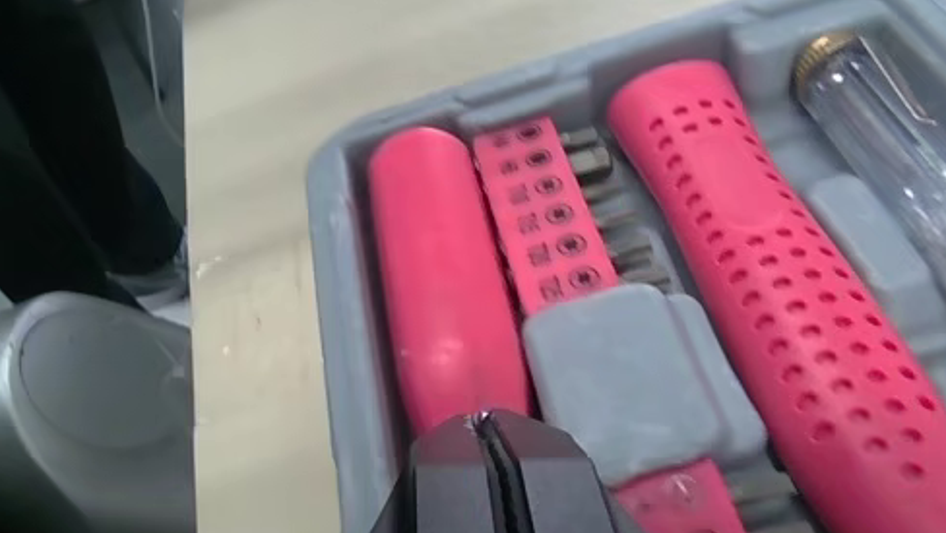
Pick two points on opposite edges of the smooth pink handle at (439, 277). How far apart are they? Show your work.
Real span: about 2.1 cm
Edge pixels: (383, 288), (503, 265)
Span in the image = sqrt((503 - 383)^2 + (288 - 265)^2) = 122 px
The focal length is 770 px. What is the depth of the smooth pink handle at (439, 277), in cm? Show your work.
Depth = focal length * real span / span in the image = 770 * 2.1 / 122 = 13.3 cm
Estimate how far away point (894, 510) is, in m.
0.093
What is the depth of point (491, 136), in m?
0.150
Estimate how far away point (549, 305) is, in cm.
12.3
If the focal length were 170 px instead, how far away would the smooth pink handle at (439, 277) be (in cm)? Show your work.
Depth = focal length * real span / span in the image = 170 * 2.1 / 122 = 2.9 cm
